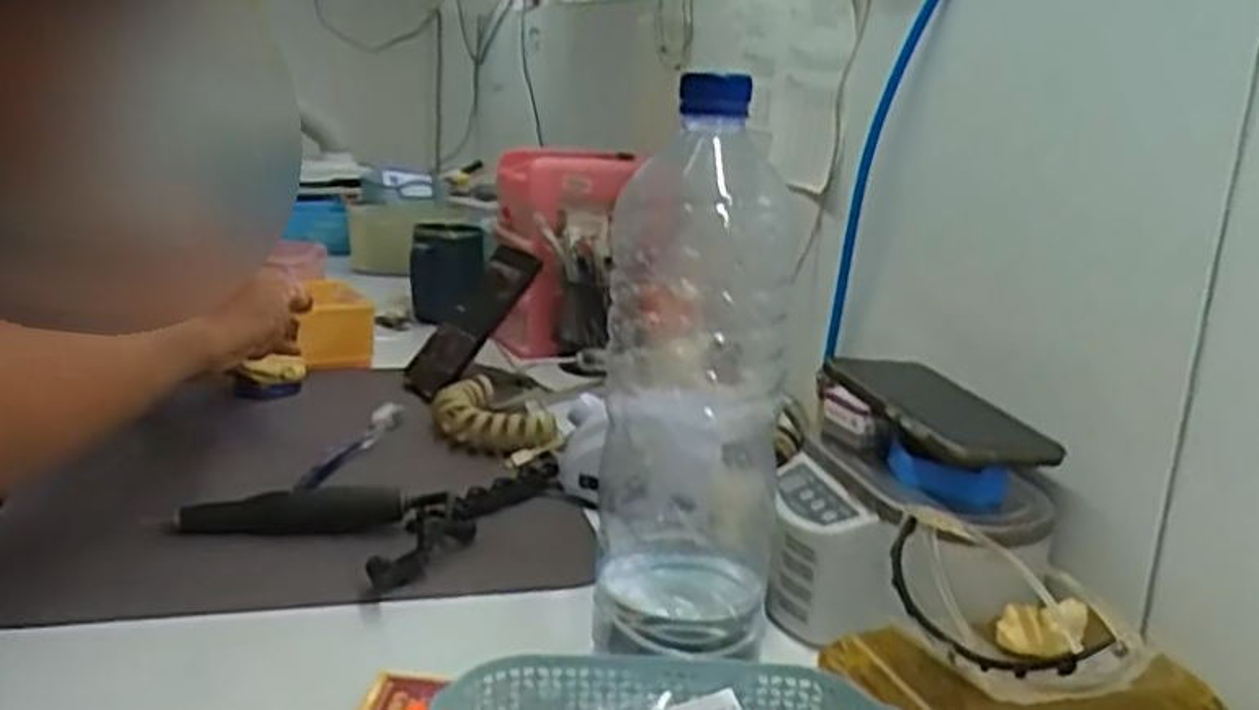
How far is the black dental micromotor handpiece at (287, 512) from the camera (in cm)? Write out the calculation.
Edges: (176, 511), (406, 509)
True span ≈ 15.3 cm
Apparent span = √((406 − 176)² + (511 − 509)²) = 230 px
Focal length ≈ 1090 px
Depth = focal length × true span ÷ apparent span = 1090 × 15.3 ÷ 230 = 72.5 cm
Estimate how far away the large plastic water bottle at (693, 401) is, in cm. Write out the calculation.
Edges: (711, 72), (682, 657)
True span ≈ 28.2 cm
Apparent span = √((711 − 682)² + (657 − 72)²) = 586 px
Depth = focal length × true span ÷ apparent span = 1090 × 28.2 ÷ 586 = 52.5 cm
